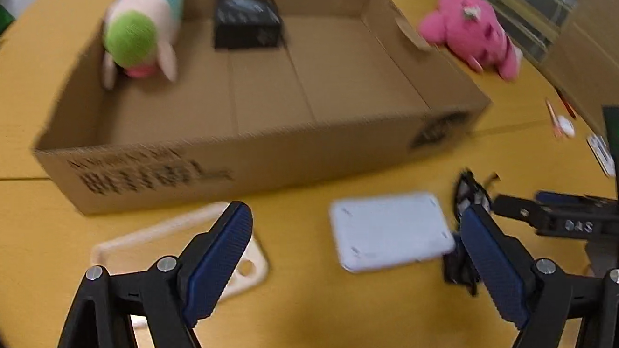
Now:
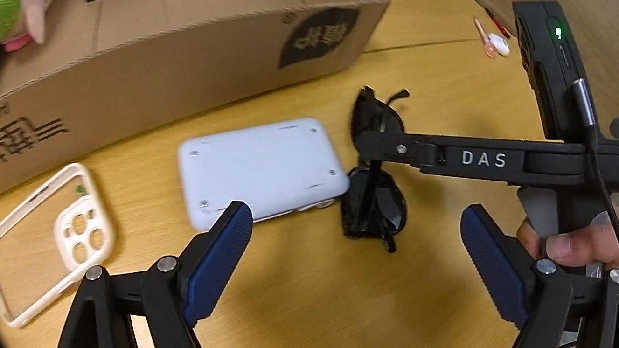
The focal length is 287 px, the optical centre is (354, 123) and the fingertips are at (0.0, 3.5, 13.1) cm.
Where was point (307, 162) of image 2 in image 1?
[427, 227]
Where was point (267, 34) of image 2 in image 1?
[404, 129]
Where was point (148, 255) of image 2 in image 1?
[294, 285]
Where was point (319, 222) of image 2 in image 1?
[428, 270]
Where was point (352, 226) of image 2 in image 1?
[452, 275]
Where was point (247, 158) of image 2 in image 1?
[386, 221]
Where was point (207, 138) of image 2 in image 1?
[352, 201]
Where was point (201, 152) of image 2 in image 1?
[351, 213]
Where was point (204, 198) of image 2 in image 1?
[355, 247]
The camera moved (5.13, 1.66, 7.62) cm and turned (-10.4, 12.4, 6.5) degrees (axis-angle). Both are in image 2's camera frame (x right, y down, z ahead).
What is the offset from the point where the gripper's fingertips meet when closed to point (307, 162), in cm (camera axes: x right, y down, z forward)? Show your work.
In image 1: (427, 227)
Lens distortion: too large to triangulate
Depth by eye ≈ 19.2 cm
Right of the camera = (x - centre x) * depth / focal length = (307 - 354) * 19.2 / 287 = -3.1 cm
Down from the camera = (y - centre y) * depth / focal length = (162 - 123) * 19.2 / 287 = 2.6 cm
From the fingertips = (right, down, depth) - fingertips = (-3.1, 2.6, 19.2) - (0.0, 3.5, 13.1) = (-3.1, -0.9, 6.1) cm
If I closed now, would that point be between the fingertips? no
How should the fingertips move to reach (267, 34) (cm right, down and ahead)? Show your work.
In image 1: (404, 129)
Lens distortion: too large to triangulate
Depth by eye ≈ 18.8 cm
Right of the camera ≈ -6.1 cm
Down from the camera ≈ -6.2 cm
From the fingertips = (right, down, depth) - fingertips = (-6.1, -6.2, 18.8) - (0.0, 3.5, 13.1) = (-6.1, -9.7, 5.7) cm
If I closed now, would that point be between the fingertips? no
